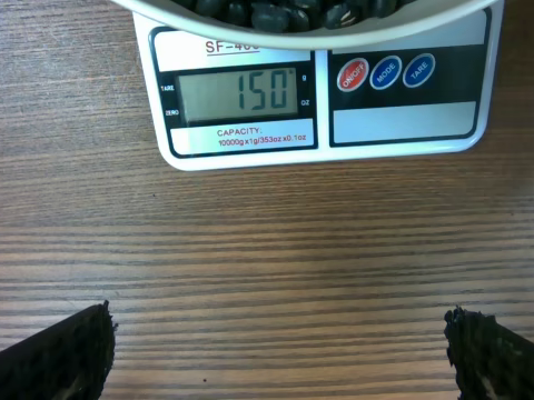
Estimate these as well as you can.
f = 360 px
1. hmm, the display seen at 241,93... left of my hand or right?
left
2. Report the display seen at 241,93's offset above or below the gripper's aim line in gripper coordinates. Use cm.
up: 4.5 cm
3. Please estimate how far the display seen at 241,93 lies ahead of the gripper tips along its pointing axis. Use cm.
about 9.2 cm
